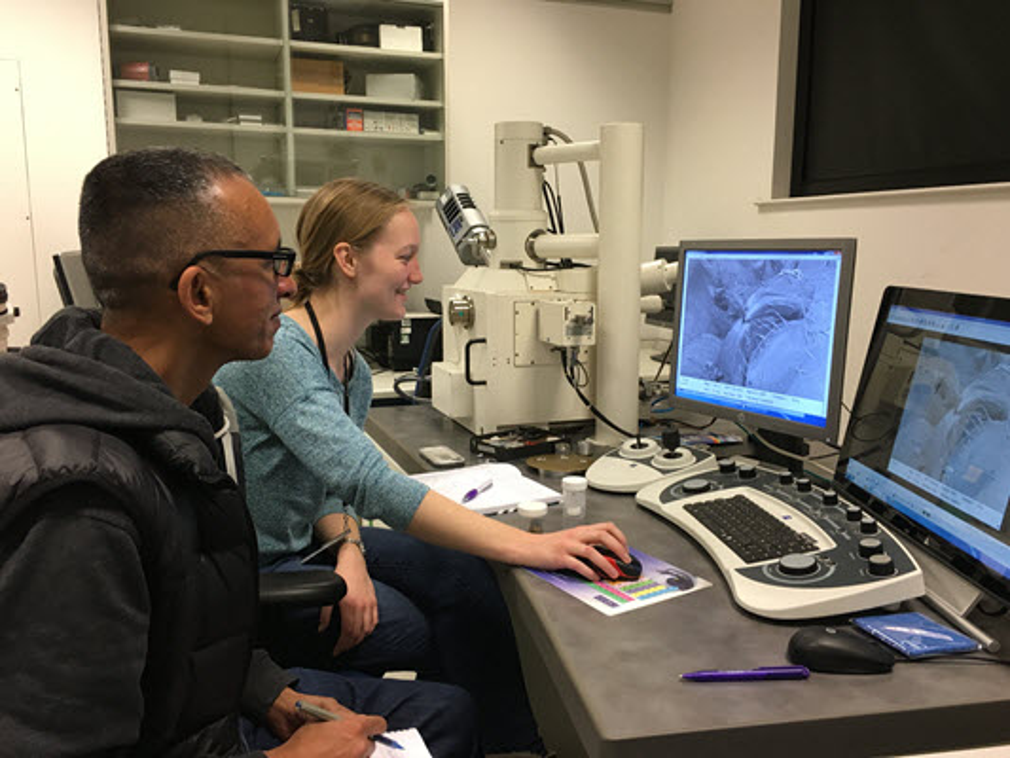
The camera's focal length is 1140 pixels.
> Could you tell me the width of the computer monitor at pixel [764, 336] (centimeters)? Reply in plain English.
The computer monitor at pixel [764, 336] has a width of 37 cm.
> Compare the computer monitor at pixel [764, 336] with the keyboard at pixel [787, 541]: which one is closer to the camera? Reply in plain English.
In the depth comparison of the computer monitor at pixel [764, 336] and the keyboard at pixel [787, 541], the closer one is the keyboard.
> Estimate how far from the lens the notebook at pixel [487, 487] is. Give it in centimeters. Reply in plain English.
From the viewpoint of this photo, the notebook at pixel [487, 487] is 193 cm away.
> Length of the pen on desk at pixel [749, 673] (centimeters)? Reply in plain English.
In real life, the pen on desk at pixel [749, 673] is about 15 cm long.
